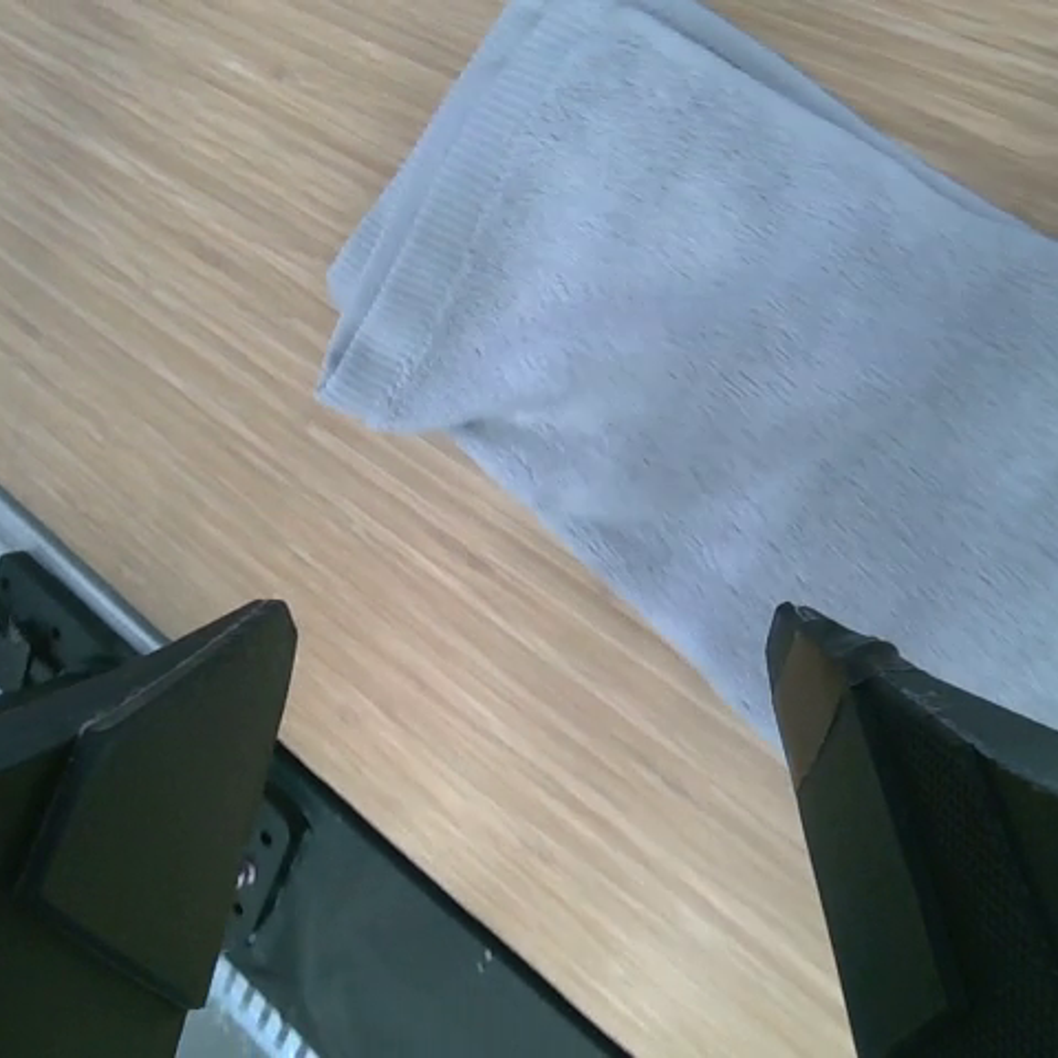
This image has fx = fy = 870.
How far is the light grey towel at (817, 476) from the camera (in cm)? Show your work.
Actual size ≈ 13.2 cm
Endpoints: (702, 670), (982, 201)
Size in the image = sqrt((982 - 702)^2 + (670 - 201)^2) = 546 px
Distance from the camera = focal length * actual size / size in the image = 870 * 13.2 / 546 = 21.0 cm
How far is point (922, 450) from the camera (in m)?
0.208
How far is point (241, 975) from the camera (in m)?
0.360
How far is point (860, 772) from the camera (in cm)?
11.0
